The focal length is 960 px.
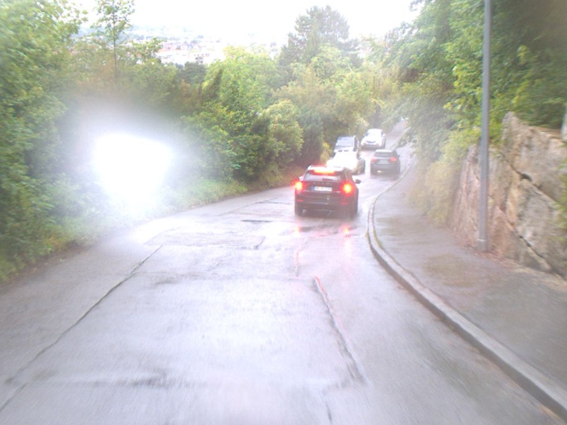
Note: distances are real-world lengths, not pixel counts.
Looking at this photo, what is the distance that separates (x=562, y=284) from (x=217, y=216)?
669 inches

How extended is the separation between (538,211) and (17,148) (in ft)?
24.4

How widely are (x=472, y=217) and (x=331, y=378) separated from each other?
12040 mm

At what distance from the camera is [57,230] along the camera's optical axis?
1635cm

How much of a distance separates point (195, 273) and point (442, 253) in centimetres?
406

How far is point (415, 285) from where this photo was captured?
1228 centimetres

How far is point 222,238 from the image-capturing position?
20928 millimetres

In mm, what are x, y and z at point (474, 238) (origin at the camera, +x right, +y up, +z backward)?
(3501, -441, -17875)

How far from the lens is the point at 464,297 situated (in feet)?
34.3

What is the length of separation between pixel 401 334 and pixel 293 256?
7972 mm

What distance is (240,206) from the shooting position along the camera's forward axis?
32.3m

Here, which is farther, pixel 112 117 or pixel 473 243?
pixel 112 117

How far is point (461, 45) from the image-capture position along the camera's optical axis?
27.3 meters

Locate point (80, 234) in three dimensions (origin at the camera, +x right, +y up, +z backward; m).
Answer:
(-3.88, -0.41, -18.33)

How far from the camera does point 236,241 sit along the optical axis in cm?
2034

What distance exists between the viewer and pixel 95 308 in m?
10.5

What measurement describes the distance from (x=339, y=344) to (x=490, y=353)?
1322mm

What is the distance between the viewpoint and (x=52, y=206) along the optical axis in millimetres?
16565

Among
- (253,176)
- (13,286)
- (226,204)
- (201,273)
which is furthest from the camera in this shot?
(253,176)

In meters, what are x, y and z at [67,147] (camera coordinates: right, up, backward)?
(-4.65, 1.33, -20.50)

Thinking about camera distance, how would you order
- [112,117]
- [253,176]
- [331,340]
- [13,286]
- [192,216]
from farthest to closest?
[253,176], [192,216], [112,117], [13,286], [331,340]

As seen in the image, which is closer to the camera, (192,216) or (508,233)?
(508,233)

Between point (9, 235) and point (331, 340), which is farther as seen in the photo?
point (9, 235)
